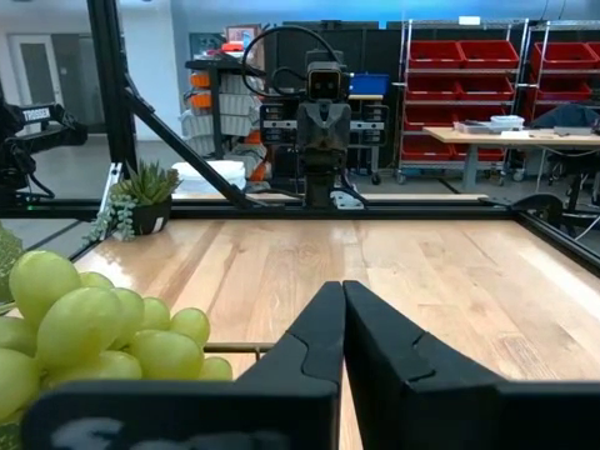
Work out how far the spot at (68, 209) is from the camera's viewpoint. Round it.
about 78 cm
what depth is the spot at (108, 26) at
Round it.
about 66 cm
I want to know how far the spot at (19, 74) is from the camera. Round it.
about 482 cm
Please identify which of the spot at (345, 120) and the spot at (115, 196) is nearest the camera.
the spot at (345, 120)
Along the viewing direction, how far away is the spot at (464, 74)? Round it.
about 420 cm
